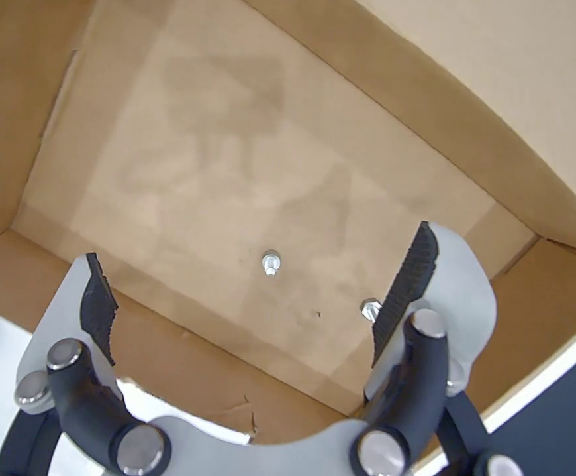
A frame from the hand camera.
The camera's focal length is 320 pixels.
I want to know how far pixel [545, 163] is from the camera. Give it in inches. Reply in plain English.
Seen from the camera, pixel [545, 163] lies at a depth of 5.4 inches.
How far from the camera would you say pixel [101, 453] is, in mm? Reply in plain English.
The distance between the lens and pixel [101, 453] is 59 millimeters.
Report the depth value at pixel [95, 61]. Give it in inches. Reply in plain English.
The distance between the lens and pixel [95, 61] is 6.7 inches.
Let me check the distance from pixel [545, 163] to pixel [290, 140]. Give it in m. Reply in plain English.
In the real scene, pixel [545, 163] and pixel [290, 140] are separated by 0.125 meters, point to point.
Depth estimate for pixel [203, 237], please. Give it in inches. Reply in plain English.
Along the camera's viewing axis, pixel [203, 237] is 8.3 inches out.
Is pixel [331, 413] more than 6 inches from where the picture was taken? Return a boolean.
True
